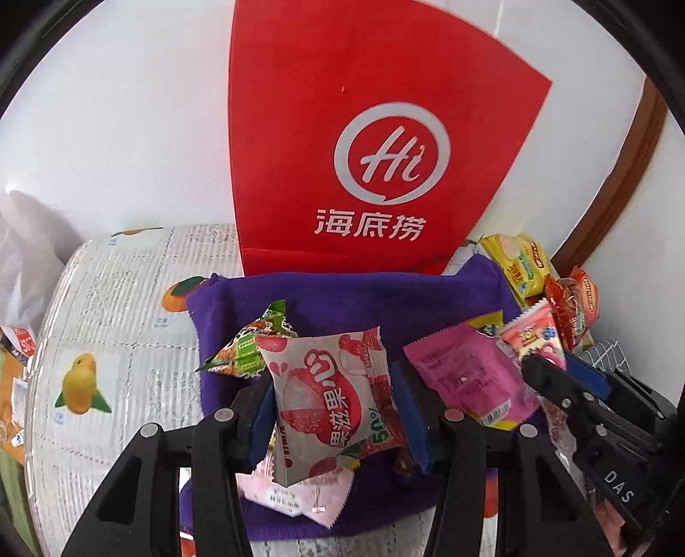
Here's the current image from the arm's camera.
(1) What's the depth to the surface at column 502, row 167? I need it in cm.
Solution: Its depth is about 17 cm.
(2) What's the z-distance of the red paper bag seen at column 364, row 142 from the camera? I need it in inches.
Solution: 6 in or so.
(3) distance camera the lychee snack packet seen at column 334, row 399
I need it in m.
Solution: 0.10 m, roughly.
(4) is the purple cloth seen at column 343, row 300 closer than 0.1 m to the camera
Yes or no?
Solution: no
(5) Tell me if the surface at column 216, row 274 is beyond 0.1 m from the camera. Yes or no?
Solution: yes
